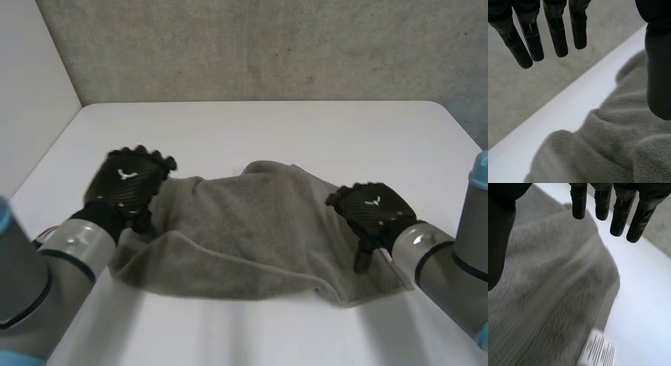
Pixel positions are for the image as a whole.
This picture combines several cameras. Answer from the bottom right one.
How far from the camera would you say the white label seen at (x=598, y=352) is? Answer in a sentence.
The white label seen at (x=598, y=352) appears at a camera distance of 0.181 metres.

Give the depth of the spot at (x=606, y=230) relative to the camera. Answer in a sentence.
Seen from the camera, the spot at (x=606, y=230) lies at a depth of 0.505 metres.

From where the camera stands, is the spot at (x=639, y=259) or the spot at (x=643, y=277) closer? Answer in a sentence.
From the camera's viewpoint, the closer of the spot at (x=639, y=259) and the spot at (x=643, y=277) is the spot at (x=643, y=277).

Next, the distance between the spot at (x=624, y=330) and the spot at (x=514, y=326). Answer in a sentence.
Measured point to point, the spot at (x=624, y=330) and the spot at (x=514, y=326) are 0.155 metres apart.

